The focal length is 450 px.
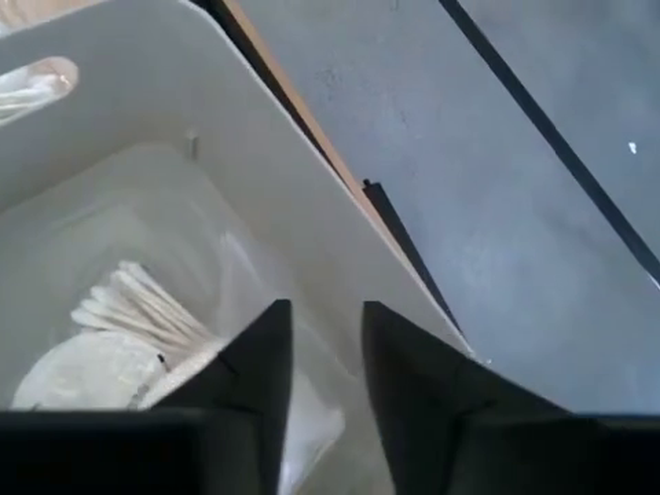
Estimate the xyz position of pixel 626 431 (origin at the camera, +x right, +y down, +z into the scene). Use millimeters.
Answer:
(23, 14, 37)

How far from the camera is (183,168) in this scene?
20.1cm

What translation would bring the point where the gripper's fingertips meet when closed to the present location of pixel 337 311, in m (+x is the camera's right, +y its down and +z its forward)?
(0.002, 0.008, 0.072)

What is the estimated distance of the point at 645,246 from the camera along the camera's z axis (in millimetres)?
1511

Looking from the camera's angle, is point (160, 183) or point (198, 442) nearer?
point (198, 442)

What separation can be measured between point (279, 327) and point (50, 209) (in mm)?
146

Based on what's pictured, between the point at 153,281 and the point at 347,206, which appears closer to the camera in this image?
the point at 347,206

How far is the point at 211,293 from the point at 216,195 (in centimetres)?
4.6

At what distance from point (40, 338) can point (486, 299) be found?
122.4 cm

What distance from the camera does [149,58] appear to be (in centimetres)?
15.2

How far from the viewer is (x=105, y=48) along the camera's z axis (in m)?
0.141

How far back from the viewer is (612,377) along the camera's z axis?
1.322m

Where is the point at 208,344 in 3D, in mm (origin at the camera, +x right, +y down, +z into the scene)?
(-47, 37, 168)

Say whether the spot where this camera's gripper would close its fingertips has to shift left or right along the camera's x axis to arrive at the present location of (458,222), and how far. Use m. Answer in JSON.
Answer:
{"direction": "right", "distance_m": 0.360}

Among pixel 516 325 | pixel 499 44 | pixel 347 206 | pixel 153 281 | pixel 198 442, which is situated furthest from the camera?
pixel 499 44

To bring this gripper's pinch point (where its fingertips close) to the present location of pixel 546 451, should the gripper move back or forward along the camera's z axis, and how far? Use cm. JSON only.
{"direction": "back", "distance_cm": 6.5}

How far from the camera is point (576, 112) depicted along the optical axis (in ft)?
5.252

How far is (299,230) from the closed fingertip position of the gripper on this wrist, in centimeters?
6.6

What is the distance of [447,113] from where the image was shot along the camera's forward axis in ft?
4.624

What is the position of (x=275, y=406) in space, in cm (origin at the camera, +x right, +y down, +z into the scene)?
(-0.9, 2.5, 7.0)

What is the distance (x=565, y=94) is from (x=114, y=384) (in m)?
1.804

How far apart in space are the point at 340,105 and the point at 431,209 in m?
0.395

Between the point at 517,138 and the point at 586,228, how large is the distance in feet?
1.155

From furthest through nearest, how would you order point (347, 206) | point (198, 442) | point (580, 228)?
point (580, 228)
point (347, 206)
point (198, 442)

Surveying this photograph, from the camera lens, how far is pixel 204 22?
0.139 m

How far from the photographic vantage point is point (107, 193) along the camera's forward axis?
18.8cm

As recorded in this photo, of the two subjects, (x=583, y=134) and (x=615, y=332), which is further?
(x=583, y=134)
